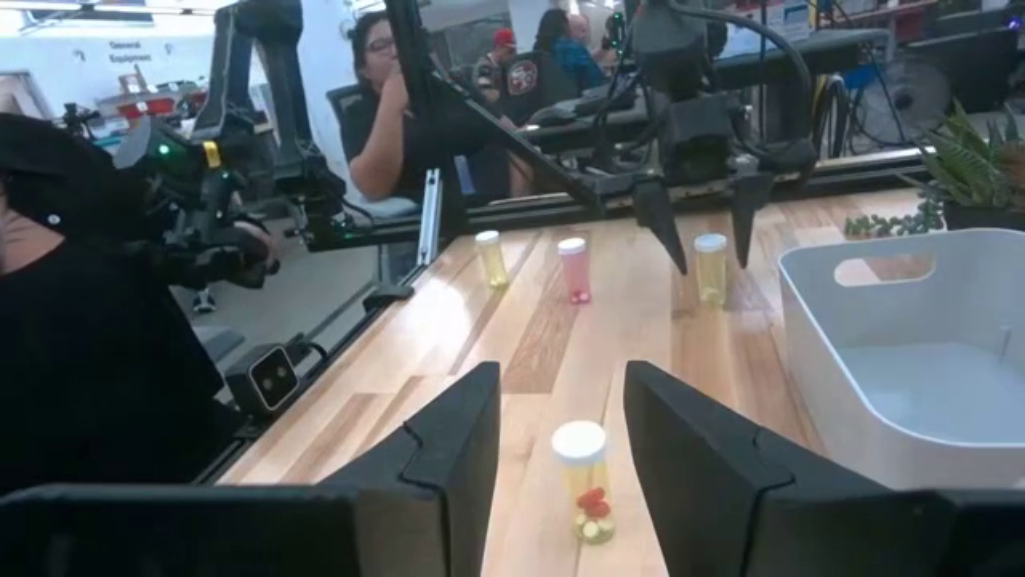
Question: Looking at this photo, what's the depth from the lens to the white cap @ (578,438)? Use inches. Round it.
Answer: 10 in.

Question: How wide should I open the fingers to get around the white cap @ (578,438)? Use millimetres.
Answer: 26 mm.

